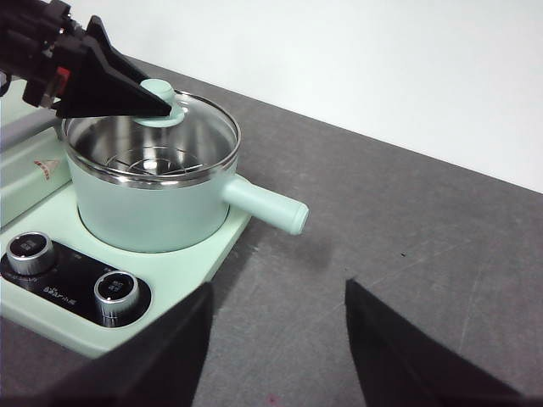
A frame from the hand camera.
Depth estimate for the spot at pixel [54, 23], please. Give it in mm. 272 millimetres
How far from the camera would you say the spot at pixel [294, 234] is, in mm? 355 millimetres
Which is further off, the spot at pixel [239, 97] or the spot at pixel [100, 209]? the spot at pixel [239, 97]
